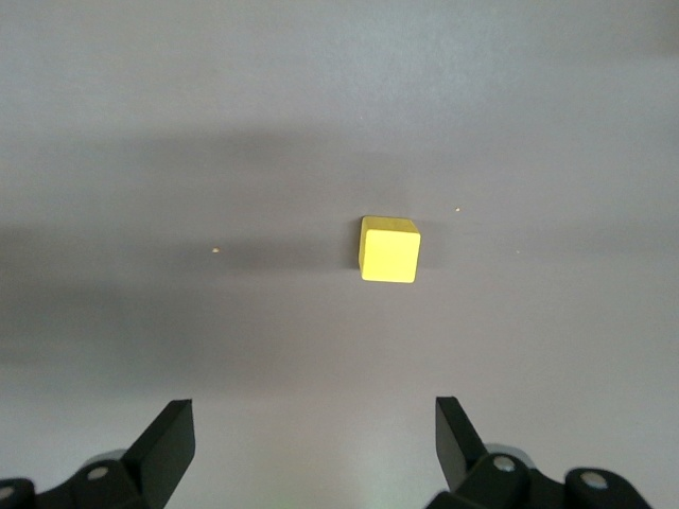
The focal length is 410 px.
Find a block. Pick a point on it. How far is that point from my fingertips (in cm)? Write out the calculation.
Where the fingertips would meet: pixel (315, 405), depth ≈ 16.4 cm
Block: pixel (389, 250), depth ≈ 38.0 cm
Forward = object depth - fingertip depth = 38.0 - 16.4 = 21.6 cm
Right of the fingertips ≈ 5.5 cm
Down from the fingertips ≈ -6.5 cm
Total distance = √(forward² + right² + down²) = √(21.6² + 5.5² + (-6.5)²) = 23.2 cm
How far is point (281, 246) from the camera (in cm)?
42.5
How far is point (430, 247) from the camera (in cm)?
42.8
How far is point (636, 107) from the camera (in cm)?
37.9
